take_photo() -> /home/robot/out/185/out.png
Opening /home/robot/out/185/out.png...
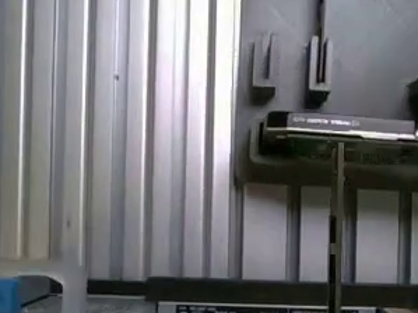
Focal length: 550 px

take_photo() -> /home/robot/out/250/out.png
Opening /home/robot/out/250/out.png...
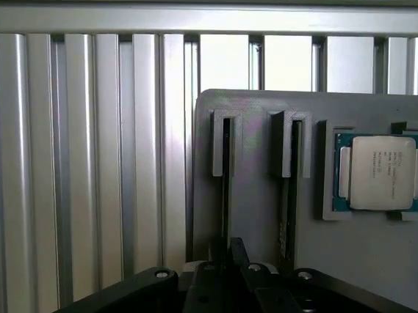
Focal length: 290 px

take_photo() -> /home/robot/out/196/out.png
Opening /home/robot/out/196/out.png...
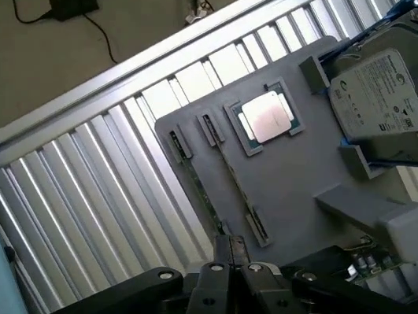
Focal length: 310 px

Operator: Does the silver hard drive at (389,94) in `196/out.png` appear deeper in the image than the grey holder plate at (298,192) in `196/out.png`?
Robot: no
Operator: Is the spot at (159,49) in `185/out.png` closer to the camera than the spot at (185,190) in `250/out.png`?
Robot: no
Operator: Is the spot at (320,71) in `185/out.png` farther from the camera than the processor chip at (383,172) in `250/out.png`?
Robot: yes
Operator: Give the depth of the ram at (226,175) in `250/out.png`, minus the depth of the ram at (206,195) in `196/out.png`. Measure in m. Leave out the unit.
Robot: -0.167
